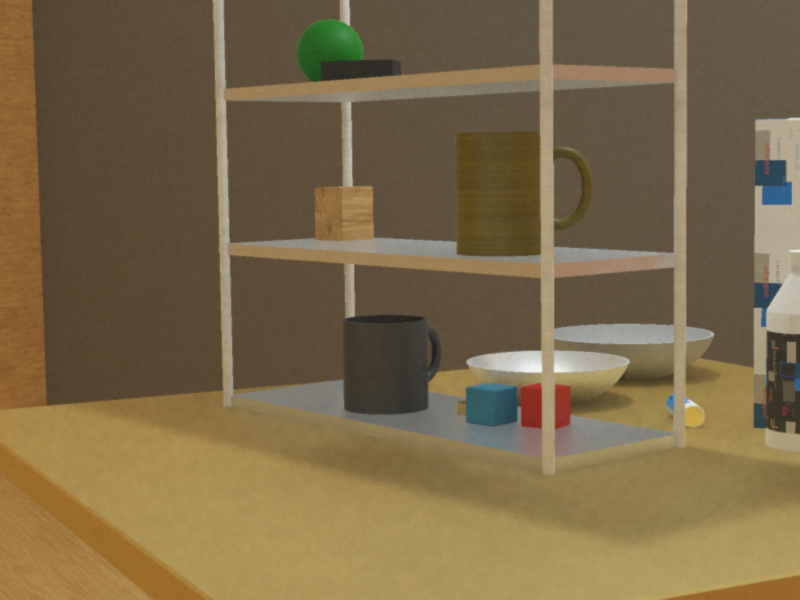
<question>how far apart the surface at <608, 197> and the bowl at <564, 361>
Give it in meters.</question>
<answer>3.1</answer>
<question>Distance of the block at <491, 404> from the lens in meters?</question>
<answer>1.4</answer>
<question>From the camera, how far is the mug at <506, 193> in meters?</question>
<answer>1.3</answer>
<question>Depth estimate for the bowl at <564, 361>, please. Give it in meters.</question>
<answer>1.6</answer>
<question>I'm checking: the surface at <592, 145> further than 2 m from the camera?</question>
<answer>yes</answer>
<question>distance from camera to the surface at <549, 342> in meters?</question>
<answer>1.2</answer>
